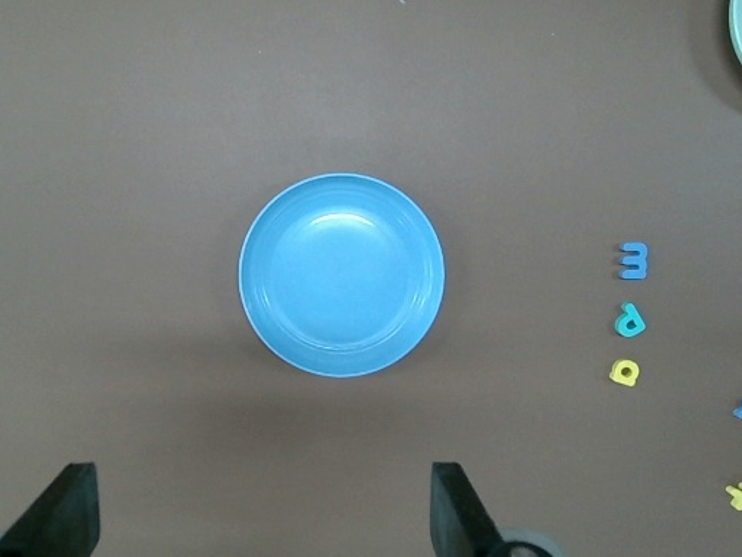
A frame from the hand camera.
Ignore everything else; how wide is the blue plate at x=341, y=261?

0.196m.

